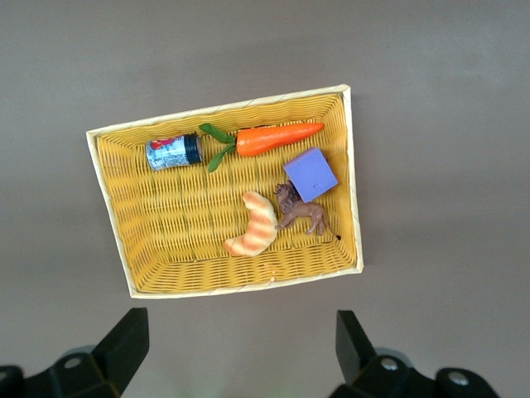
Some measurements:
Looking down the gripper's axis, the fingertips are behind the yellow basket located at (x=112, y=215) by 34.4 centimetres.
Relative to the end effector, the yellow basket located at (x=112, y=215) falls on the left.
